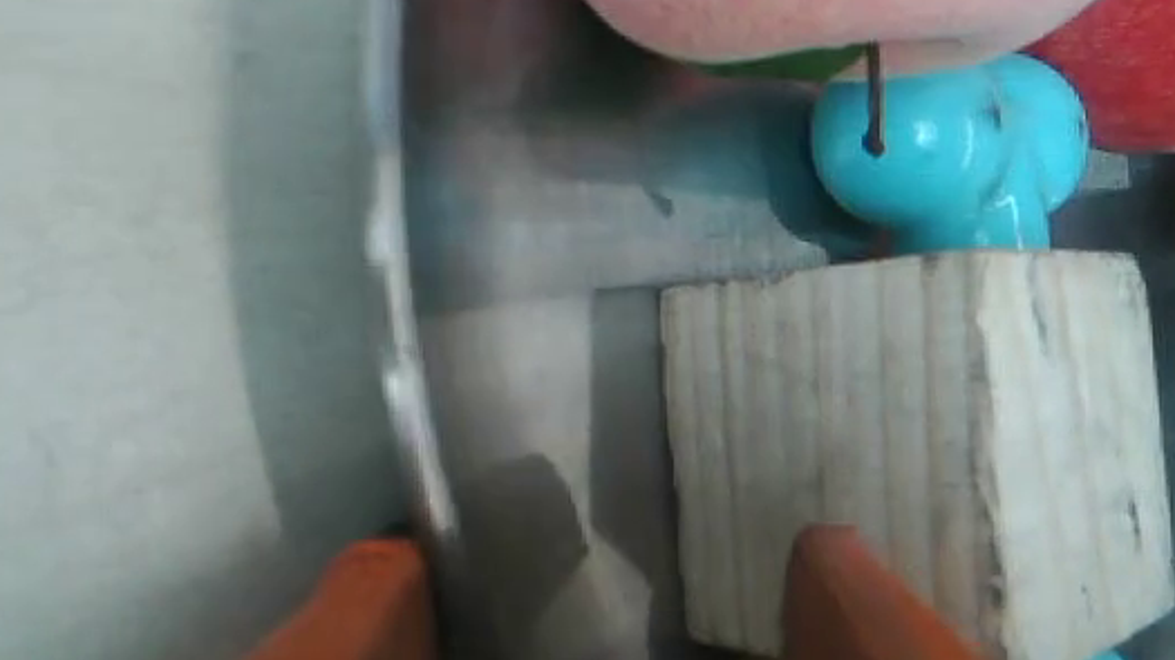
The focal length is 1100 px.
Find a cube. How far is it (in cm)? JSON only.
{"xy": [927, 448], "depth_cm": 12.3}
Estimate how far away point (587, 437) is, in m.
0.14
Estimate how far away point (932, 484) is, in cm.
12.3
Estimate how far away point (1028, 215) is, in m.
0.17
